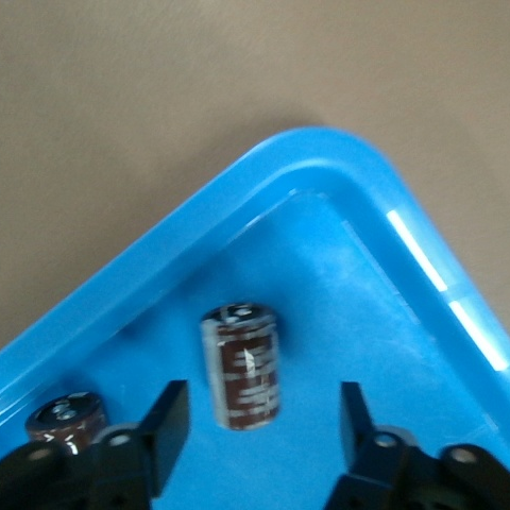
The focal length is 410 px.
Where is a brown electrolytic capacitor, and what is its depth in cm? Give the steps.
Position in the image: (243, 366)
Edge pixels: (236, 304), (250, 429)
Size in pixels = √((250 - 236)² + (429 - 304)²) = 126 px
True size ≈ 5.5 cm
Depth = focal length × true size / size in pixels = 410 × 5.5 / 126 = 17.9 cm
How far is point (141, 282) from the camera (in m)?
0.150
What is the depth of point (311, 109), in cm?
17.1
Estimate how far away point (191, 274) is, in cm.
17.8
